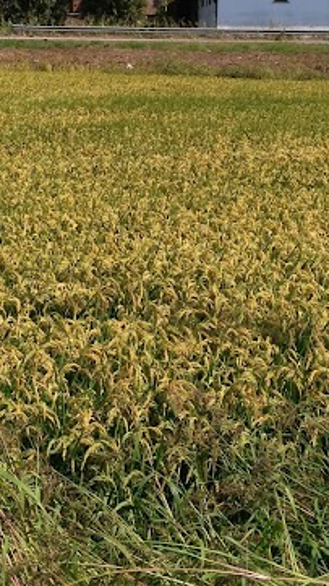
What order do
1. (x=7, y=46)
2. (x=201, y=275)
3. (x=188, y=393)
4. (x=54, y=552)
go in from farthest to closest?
(x=7, y=46) > (x=201, y=275) > (x=188, y=393) > (x=54, y=552)

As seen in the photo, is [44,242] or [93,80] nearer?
[44,242]

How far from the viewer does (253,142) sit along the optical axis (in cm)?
769

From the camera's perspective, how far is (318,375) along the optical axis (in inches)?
104

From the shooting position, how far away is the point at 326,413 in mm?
2511

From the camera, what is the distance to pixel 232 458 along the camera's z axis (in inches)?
93.8

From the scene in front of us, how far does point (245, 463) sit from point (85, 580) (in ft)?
1.93

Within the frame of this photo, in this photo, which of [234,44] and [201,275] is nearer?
[201,275]

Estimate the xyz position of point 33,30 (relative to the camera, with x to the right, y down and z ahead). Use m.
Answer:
(-5.03, -10.03, 32.54)

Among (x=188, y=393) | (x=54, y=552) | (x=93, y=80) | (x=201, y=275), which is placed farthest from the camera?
(x=93, y=80)

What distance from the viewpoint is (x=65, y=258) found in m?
3.43

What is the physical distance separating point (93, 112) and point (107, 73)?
979cm

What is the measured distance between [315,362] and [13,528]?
1.05m

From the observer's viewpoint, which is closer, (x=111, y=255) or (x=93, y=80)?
(x=111, y=255)

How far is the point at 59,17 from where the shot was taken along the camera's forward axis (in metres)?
37.6

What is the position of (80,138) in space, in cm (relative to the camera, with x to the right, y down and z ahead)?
(-74, -135, 761)

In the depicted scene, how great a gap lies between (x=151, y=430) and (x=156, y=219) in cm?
202

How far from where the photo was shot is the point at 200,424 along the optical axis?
2342 millimetres

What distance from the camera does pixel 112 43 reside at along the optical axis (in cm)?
2543

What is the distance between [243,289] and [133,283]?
15.3 inches

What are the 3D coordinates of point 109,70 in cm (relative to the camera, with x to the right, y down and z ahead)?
(-133, -536, 2073)

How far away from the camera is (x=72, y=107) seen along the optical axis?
10821 millimetres

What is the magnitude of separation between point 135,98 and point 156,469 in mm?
11060
